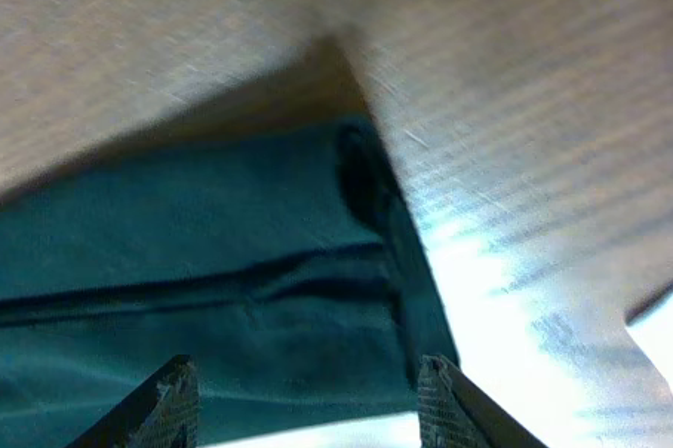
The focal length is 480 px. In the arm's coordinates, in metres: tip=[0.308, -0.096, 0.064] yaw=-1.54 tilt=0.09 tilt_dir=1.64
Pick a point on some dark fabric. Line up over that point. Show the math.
Dark fabric: at (227, 252)
Going straight down, the gripper lands at: (327, 235)
Error right in the image ≈ -0.035 m
Error up in the image ≈ -0.011 m
Image right, in the arm's axes = (cos(yaw), sin(yaw)) = (cos(-1.54), sin(-1.54)) = (0.031, -1.000)
Image up, in the arm's axes = (-sin(yaw), cos(yaw)) = (1.000, 0.031)
Move = error right × image right + error up × image up = -0.035 × (0.031, -1.000) + (-0.011) × (1.000, 0.031) = (-0.012, 0.035) m
New position = tip + move = (0.308, -0.096) + (-0.012, 0.035) = (0.296, -0.061) m
Distance to move = √((-0.012)² + 0.035²) = 0.037 m
Already lined up (within 0.02 m)? 0.037 ≥ 0.02, so no
